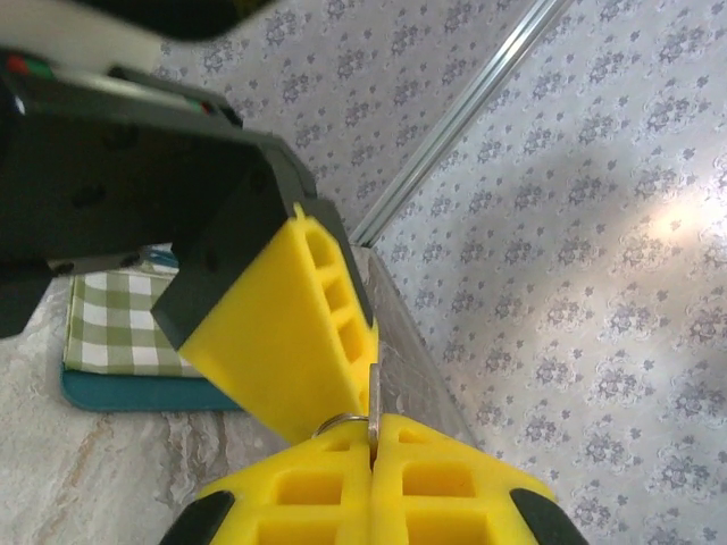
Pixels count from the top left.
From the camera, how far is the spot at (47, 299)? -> It's roughly 45.9 cm from the lens.
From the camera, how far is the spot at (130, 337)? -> It's roughly 47.6 cm from the lens.
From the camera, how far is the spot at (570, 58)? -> It's roughly 65.8 cm from the lens.
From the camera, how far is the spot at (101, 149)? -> It's roughly 8.1 cm from the lens.
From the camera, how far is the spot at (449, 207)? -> It's roughly 80.7 cm from the lens.
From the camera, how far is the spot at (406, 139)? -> It's roughly 79.6 cm from the lens.
